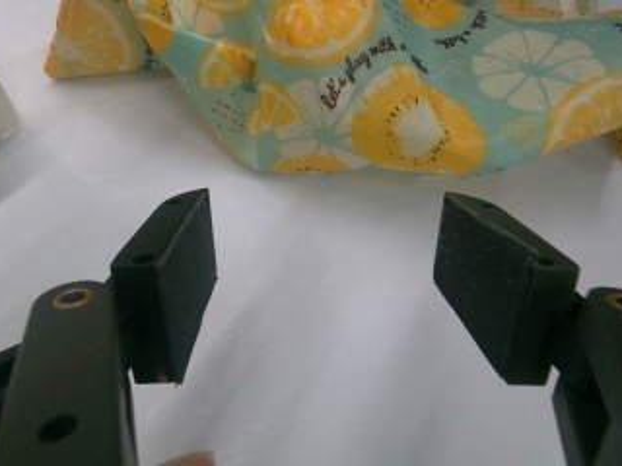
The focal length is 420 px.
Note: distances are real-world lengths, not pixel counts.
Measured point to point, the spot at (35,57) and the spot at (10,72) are 13 millimetres apart.
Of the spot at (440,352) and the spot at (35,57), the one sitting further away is the spot at (35,57).
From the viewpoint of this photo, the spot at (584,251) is 189 millimetres away.
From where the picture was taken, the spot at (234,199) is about 169 millimetres away.
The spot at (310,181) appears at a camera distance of 179 millimetres.
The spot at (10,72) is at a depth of 177 millimetres.
